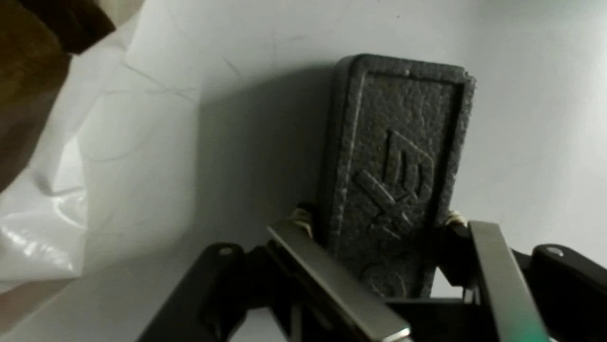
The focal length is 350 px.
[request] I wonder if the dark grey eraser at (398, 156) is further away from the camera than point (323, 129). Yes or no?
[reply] no
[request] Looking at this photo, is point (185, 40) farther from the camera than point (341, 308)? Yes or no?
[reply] yes
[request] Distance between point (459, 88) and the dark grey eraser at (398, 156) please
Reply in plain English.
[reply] The vector from point (459, 88) to the dark grey eraser at (398, 156) has a length of 0.033 m.
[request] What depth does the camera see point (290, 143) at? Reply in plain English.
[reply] The camera's distance to point (290, 143) comes out to 0.159 m.
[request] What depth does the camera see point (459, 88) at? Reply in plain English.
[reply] Point (459, 88) has a depth from the camera of 0.128 m.
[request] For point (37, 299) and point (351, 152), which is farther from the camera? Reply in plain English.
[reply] Depth comparison of point (37, 299) and point (351, 152): the farther is point (37, 299).
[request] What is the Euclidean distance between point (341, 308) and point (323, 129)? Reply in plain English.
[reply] The Euclidean distance from point (341, 308) to point (323, 129) measures 0.093 m.
